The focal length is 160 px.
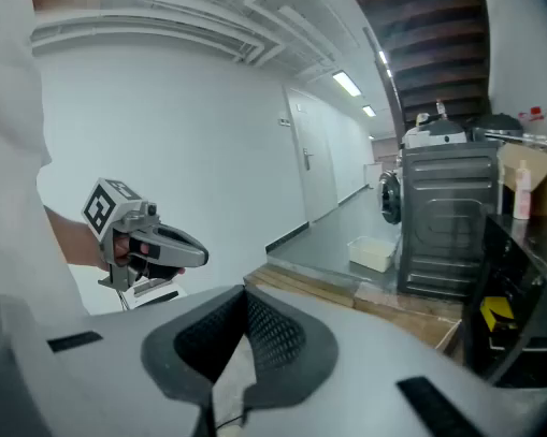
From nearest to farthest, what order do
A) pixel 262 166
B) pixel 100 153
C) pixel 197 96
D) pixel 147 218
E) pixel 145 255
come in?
pixel 145 255 → pixel 147 218 → pixel 100 153 → pixel 197 96 → pixel 262 166

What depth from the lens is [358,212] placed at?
2729 millimetres

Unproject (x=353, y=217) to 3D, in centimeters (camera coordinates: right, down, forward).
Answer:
(126.4, -0.8, 250.2)

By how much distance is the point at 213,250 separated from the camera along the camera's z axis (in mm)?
1311

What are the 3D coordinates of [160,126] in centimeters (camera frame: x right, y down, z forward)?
(-83.0, -70.0, 92.3)

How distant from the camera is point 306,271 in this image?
143.6 centimetres

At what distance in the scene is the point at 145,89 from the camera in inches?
30.84

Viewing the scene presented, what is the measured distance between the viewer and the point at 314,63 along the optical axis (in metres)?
1.850

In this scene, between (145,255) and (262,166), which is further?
(262,166)

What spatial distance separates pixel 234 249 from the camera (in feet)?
4.829

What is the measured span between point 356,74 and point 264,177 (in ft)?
10.322

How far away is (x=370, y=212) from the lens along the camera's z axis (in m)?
2.613

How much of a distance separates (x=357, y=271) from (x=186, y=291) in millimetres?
1374

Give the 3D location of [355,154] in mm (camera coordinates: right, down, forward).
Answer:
(2287, -1727, 4125)

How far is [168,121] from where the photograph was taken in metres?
0.961

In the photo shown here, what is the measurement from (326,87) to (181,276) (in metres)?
4.351

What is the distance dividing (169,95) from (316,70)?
2461 mm

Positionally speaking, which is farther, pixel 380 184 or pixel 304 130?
pixel 304 130

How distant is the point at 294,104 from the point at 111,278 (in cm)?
273.1

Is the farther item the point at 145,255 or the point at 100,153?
the point at 100,153

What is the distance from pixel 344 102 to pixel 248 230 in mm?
4620

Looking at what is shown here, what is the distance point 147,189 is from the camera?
2.986 feet

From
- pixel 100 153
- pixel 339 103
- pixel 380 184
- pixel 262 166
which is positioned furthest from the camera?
pixel 339 103
